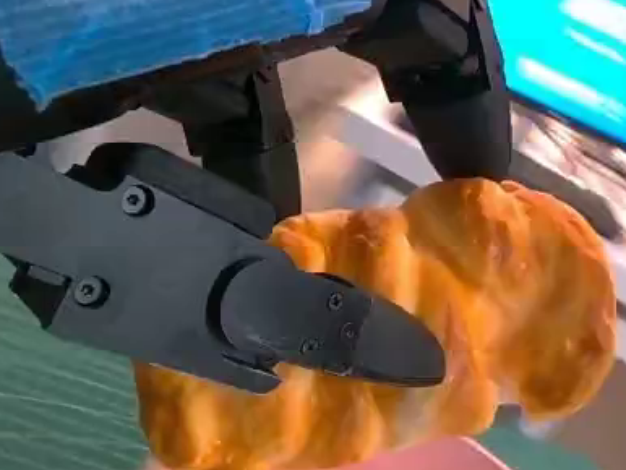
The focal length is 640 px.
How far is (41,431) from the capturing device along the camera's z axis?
1.028 feet

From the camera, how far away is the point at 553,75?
978 millimetres

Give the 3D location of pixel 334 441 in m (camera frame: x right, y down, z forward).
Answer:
(0.005, 0.041, 0.130)

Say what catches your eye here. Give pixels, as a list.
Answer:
- bread (542, 300)

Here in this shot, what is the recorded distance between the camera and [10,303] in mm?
371

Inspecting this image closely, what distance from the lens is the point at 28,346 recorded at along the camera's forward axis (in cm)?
35.2

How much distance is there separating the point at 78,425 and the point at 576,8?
918 millimetres

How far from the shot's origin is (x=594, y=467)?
0.503 m

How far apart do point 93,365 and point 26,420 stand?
0.164 feet

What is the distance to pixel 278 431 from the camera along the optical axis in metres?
0.124

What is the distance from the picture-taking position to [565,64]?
38.18 inches

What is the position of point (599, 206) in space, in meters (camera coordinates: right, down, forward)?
(0.484, -0.047, 1.028)

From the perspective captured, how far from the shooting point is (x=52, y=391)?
33.5 centimetres
